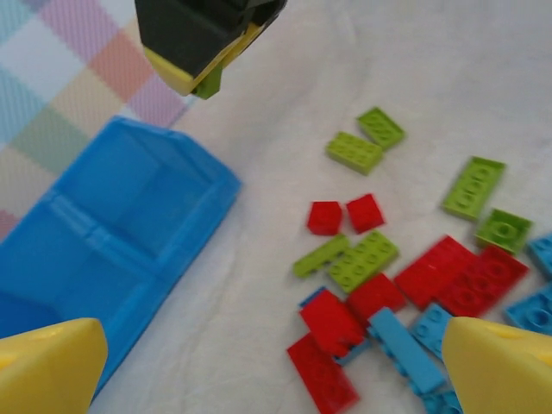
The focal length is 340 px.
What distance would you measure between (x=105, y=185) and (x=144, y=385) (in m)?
0.307

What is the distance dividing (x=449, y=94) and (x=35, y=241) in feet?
1.930

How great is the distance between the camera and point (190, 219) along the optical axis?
402 millimetres

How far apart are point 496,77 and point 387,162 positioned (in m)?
0.158

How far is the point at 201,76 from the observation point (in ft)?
0.667

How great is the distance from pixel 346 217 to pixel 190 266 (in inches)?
8.21

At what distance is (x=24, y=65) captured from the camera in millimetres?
498

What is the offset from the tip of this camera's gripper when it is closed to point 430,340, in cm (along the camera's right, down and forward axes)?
(12.2, 6.7, 16.6)

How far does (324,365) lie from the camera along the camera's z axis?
0.927 feet

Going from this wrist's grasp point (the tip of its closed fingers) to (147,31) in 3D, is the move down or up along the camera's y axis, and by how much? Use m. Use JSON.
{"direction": "up", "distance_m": 0.135}

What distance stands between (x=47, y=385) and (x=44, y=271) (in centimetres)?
52.3

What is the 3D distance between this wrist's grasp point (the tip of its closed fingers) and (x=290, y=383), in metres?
0.249

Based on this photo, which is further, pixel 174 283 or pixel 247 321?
pixel 174 283

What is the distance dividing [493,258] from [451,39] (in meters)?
0.325

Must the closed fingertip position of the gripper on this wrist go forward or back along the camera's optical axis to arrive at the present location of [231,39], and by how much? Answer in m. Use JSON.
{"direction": "forward", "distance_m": 0.085}

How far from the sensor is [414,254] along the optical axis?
0.319 metres

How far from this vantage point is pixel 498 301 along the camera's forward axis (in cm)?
26.2

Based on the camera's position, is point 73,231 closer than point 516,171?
No

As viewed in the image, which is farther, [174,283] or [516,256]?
[174,283]

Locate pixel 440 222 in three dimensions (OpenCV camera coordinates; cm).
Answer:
(16.3, 1.4, 32.4)

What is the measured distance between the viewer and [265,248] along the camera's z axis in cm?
40.0

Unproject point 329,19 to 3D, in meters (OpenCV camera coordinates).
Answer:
(0.105, -0.343, 0.610)

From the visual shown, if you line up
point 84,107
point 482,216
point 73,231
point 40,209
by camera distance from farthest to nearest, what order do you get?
1. point 84,107
2. point 73,231
3. point 40,209
4. point 482,216

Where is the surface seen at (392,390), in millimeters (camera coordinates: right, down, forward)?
(97, 146, 269)

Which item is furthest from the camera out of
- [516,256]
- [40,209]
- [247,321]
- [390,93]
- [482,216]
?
[40,209]

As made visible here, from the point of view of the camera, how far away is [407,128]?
15.77 inches

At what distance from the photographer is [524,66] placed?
0.375 metres
